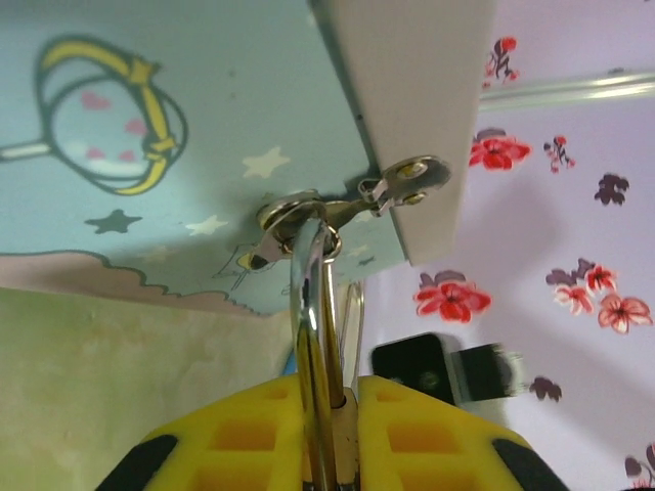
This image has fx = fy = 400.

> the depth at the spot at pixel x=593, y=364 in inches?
22.7 inches or so.
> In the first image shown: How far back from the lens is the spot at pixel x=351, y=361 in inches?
Around 19.6 inches.
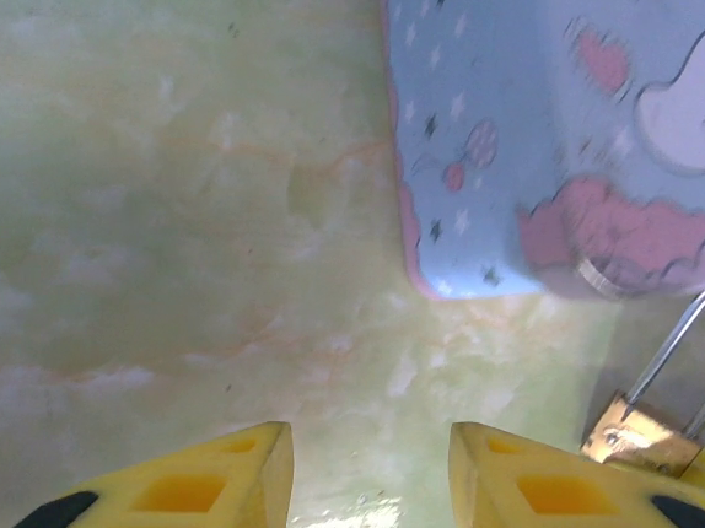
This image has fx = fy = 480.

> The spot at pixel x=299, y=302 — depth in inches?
It's about 5.8 inches away.
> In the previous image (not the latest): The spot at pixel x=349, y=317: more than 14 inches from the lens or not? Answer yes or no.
yes
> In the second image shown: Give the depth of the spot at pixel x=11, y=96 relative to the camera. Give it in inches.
I'd estimate 5.0 inches.
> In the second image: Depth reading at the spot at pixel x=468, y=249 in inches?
The depth is 5.0 inches.
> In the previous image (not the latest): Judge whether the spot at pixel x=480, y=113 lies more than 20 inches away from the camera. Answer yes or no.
yes
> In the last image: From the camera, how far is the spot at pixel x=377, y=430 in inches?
It's 6.0 inches away.
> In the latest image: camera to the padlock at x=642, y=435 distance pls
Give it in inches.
Roughly 6.5 inches from the viewpoint.
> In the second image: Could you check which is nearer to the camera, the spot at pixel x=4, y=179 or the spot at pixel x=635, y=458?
The spot at pixel x=4, y=179 is the nearer one.
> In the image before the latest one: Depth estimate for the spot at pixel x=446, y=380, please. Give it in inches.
Looks like 7.1 inches.
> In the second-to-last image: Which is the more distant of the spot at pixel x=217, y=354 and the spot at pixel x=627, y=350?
It's the spot at pixel x=627, y=350.
